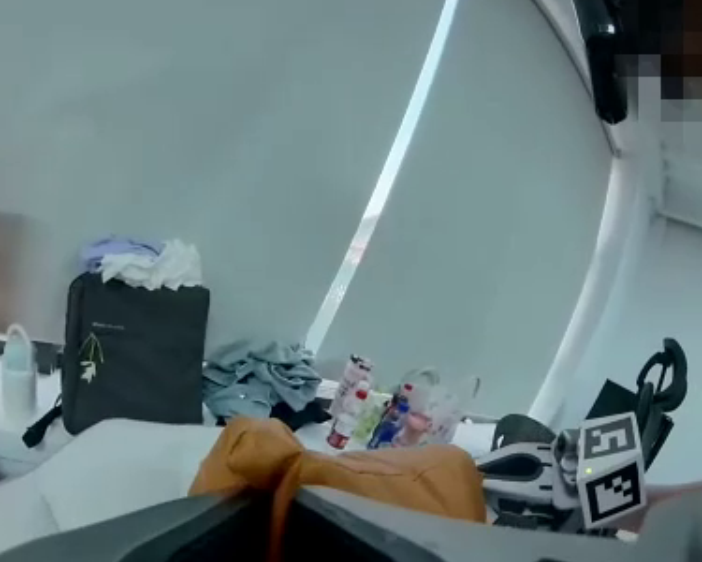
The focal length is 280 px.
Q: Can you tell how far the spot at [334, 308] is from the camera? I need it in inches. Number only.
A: 36.8
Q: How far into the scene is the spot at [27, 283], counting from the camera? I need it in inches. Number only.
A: 15.7
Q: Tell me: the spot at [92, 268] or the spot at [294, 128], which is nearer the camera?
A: spot at [92, 268]
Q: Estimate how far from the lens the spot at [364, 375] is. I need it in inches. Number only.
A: 35.7
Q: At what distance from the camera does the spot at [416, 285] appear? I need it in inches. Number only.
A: 41.9
